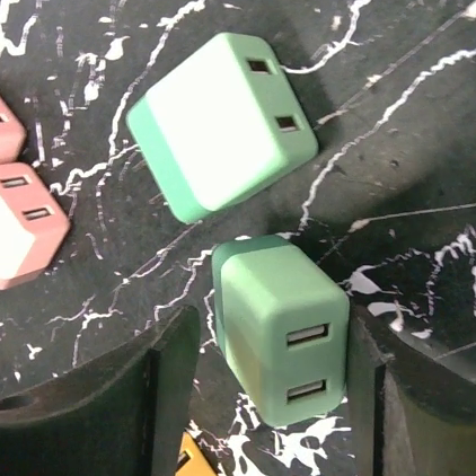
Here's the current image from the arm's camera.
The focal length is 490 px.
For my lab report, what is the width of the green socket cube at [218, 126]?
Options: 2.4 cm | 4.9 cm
4.9 cm
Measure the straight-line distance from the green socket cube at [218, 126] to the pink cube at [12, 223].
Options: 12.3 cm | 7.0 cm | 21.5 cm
12.3 cm
